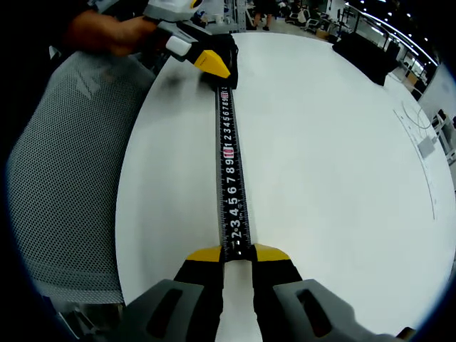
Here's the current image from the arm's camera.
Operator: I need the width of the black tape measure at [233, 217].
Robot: 0.9 inches.
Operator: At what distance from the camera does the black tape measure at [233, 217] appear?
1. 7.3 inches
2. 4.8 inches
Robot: 2. 4.8 inches
